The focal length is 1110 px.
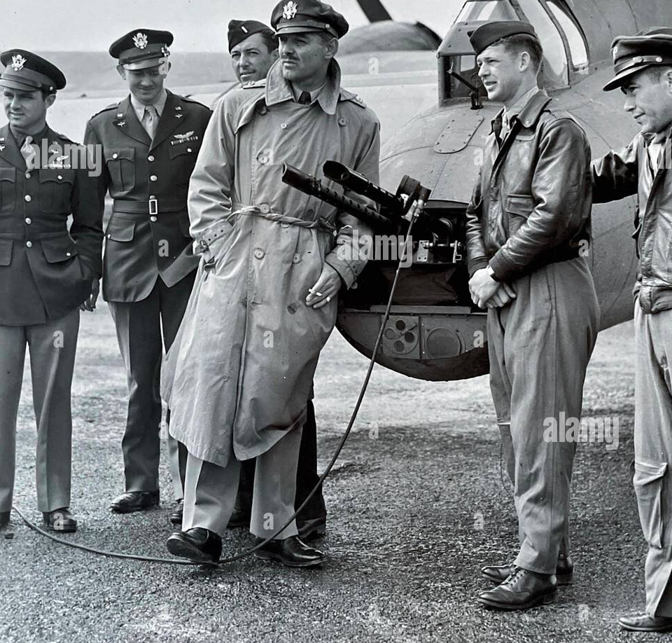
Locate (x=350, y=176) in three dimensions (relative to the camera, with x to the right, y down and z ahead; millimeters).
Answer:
(60, -605, 4619)

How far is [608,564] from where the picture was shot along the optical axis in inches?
195

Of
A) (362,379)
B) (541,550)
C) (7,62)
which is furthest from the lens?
(362,379)

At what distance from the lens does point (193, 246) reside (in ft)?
17.5

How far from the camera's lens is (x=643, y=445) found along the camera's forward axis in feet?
13.6

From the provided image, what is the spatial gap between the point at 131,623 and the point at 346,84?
6887mm

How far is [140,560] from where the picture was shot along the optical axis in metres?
5.08

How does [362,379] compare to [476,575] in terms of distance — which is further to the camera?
[362,379]

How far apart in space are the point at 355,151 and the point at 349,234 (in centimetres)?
39

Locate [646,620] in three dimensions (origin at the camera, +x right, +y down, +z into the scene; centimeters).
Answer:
(115, 111, 413)

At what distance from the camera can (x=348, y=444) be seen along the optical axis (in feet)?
24.6

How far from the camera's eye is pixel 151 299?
585 cm

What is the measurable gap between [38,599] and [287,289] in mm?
1630

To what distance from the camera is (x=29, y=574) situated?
4928 mm

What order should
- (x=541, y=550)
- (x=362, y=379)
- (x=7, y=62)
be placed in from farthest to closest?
(x=362, y=379) > (x=7, y=62) > (x=541, y=550)

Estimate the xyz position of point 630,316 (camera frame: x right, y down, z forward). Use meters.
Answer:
(1.62, -0.02, 6.04)

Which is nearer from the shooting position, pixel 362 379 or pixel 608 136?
pixel 608 136

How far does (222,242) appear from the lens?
489cm

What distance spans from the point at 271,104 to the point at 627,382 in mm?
5670

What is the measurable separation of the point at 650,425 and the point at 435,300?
127 cm

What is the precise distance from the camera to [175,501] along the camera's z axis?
19.9 ft

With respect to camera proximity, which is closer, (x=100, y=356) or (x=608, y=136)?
(x=608, y=136)

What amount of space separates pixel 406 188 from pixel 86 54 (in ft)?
30.0
